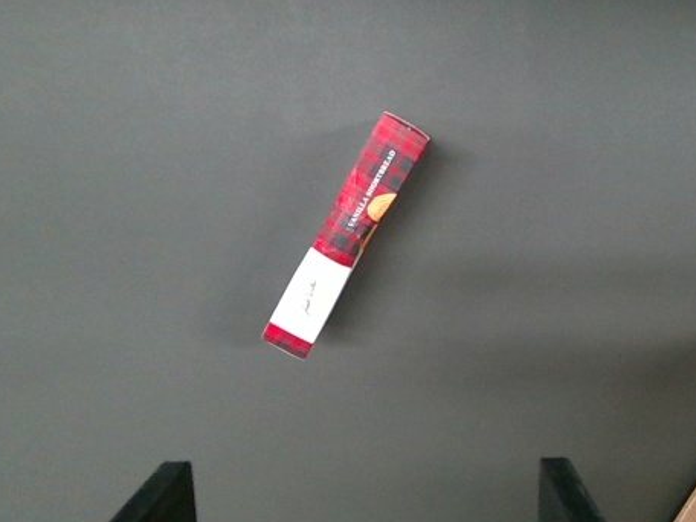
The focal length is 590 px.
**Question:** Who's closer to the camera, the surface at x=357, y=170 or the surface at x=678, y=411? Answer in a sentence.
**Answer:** The surface at x=357, y=170 is the nearer one.

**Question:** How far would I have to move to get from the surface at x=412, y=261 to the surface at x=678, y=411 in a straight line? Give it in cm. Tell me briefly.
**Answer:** ~31.6 cm

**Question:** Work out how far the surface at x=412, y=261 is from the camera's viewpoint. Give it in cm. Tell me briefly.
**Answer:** 55.8 cm or so.

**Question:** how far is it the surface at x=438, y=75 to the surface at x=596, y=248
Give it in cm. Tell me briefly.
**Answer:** About 21.7 cm.

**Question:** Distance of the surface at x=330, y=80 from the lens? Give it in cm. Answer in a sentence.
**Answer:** I'd estimate 52.8 cm.

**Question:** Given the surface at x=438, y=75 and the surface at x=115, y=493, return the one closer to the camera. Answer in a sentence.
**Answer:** The surface at x=438, y=75 is closer to the camera.

